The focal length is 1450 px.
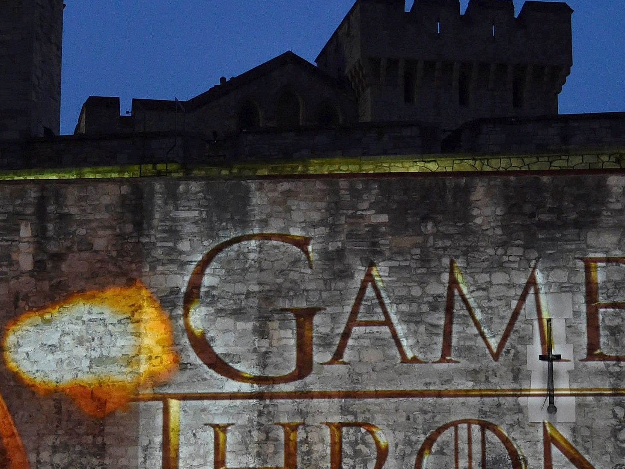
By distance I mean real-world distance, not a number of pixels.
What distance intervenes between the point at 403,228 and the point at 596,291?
2188 millimetres

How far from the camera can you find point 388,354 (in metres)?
15.5

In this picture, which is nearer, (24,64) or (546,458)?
(546,458)

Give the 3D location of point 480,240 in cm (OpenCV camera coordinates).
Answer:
(184, 6, 1575)

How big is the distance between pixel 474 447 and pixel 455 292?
5.45 ft

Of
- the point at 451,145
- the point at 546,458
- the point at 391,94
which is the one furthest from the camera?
the point at 391,94

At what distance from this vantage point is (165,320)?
15674mm

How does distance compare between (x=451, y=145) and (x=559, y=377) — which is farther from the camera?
(x=451, y=145)

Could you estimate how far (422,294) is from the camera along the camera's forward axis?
51.3 feet

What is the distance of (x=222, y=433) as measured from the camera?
1530 centimetres

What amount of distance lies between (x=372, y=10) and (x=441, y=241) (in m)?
17.1

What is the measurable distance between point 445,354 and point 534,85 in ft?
60.0

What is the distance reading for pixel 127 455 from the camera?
15326 mm

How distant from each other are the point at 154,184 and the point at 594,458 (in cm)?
559

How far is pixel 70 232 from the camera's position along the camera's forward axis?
52.5 feet

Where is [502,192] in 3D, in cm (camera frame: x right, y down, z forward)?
(209, -47, 1586)

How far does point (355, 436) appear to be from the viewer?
1525 centimetres

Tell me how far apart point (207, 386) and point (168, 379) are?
43 cm

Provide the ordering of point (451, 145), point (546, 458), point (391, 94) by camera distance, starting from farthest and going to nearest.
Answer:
point (391, 94)
point (451, 145)
point (546, 458)

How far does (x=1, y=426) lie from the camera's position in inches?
611

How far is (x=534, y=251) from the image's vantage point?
15.7 m

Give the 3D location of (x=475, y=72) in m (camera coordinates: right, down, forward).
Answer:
(3.68, -3.64, 32.44)
